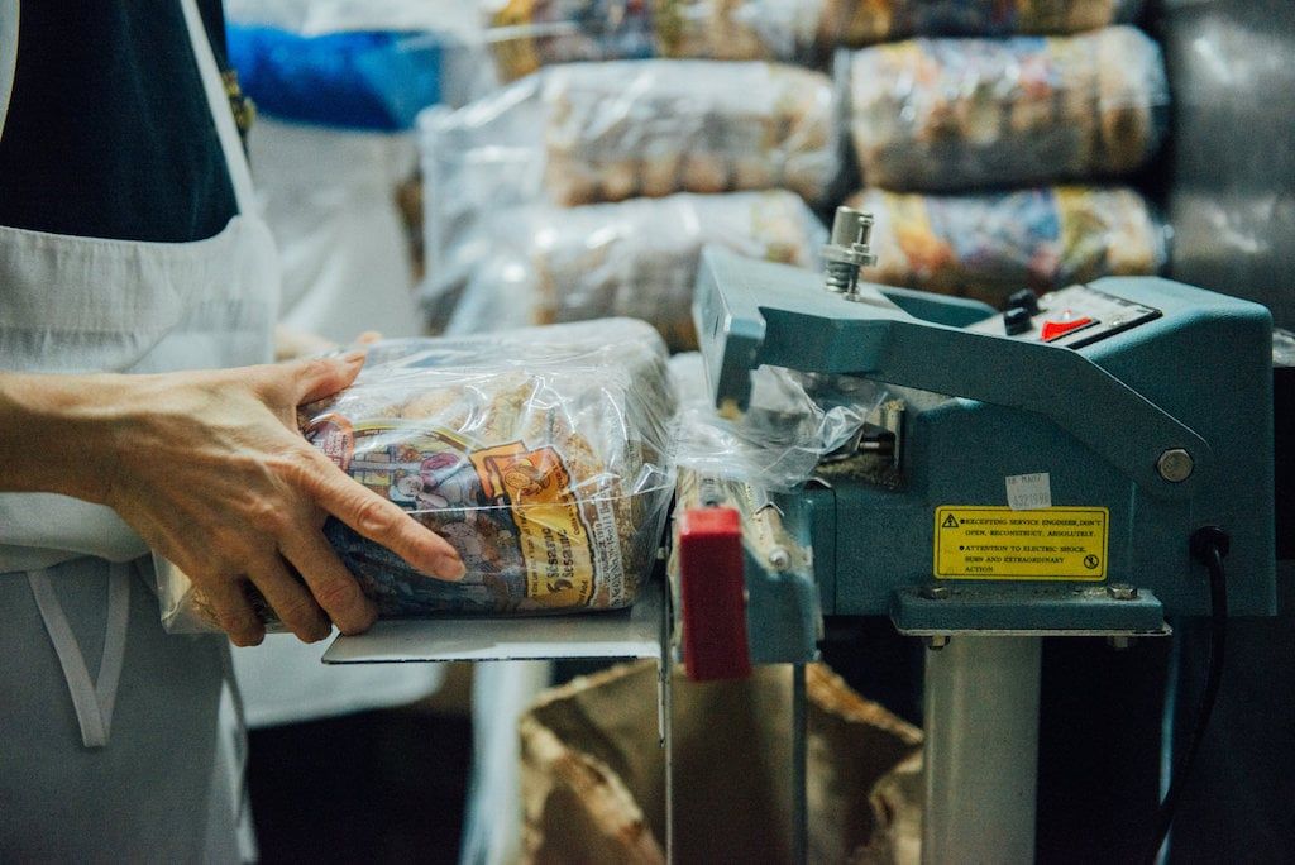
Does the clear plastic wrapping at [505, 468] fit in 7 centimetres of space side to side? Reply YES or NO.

NO

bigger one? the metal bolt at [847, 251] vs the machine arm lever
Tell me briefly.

That's the machine arm lever.

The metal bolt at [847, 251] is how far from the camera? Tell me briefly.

The depth is 76.5 centimetres.

